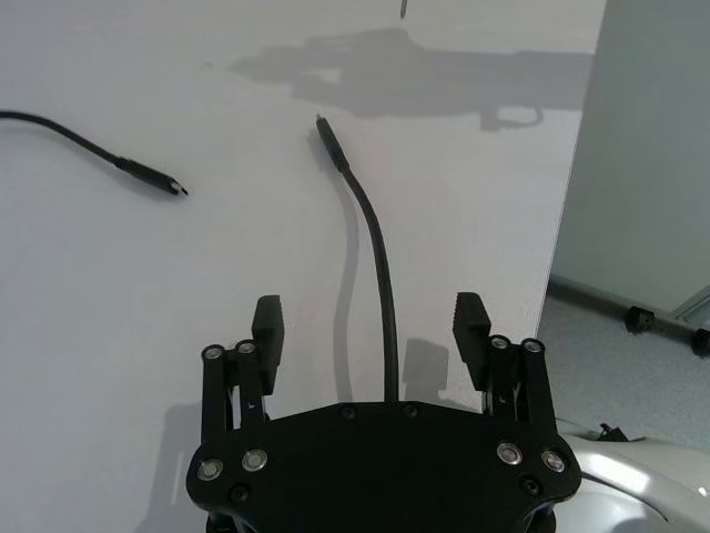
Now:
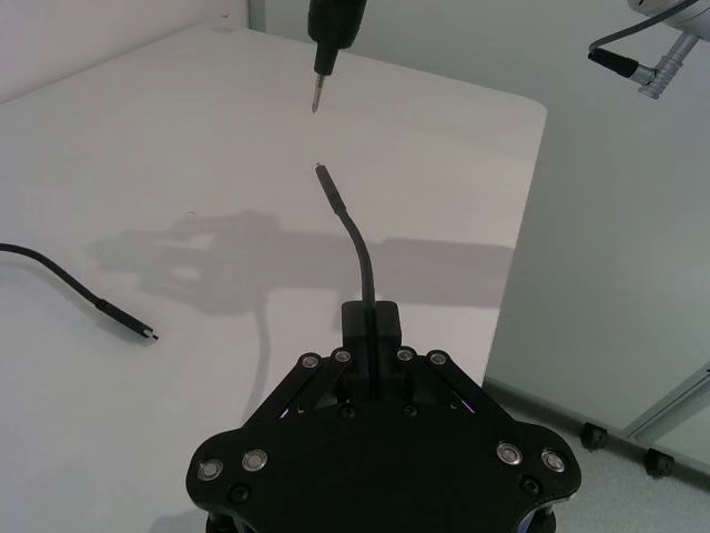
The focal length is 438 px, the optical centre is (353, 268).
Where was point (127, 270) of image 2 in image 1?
[143, 127]
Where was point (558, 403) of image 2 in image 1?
[604, 288]
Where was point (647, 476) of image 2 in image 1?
[693, 356]
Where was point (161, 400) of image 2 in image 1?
[198, 255]
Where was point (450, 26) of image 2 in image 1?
out of view
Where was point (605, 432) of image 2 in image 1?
[652, 315]
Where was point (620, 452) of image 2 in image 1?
[666, 334]
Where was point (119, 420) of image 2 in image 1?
[156, 277]
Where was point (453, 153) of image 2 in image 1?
out of view
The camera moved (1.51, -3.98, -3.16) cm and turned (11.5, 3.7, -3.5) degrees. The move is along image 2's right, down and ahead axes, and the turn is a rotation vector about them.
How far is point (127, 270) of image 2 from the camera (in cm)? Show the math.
Same point in image 1: (143, 127)
Lens distortion: small
Corrected for the turn = (143, 127) rotated by (-11.5, -3.7, 3.5) degrees = (124, 203)
Parallax in y = 203 - 270 = -67 px
Pixels from centre = 203 - 268 = -65 px
Depth = (focal length · move down - pixels from centre · move ahead) / parallax = (438 · (-3.98) - (-65) · (-3.16)) / (-67) = (-1743.24 - 205.4) / (-67) = -1948.64 / (-67) = 29.1 cm
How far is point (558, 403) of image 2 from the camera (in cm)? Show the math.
Same point in image 1: (604, 288)
Lens distortion: small
Corrected for the turn = (604, 288) rotated by (-11.5, -3.7, 3.5) degrees = (571, 391)
Parallax in x = 571 - 558 = 13 px
Pixels from centre = 571 - 353 = 218 px
Depth = (focal length · move right - pixels from centre · move ahead) / parallax = (438 · 1.51 - 218 · (-3.16)) / 13 = (661.38 - (-688.88)) / 13 = 1350.26 / 13 = 103.9 cm
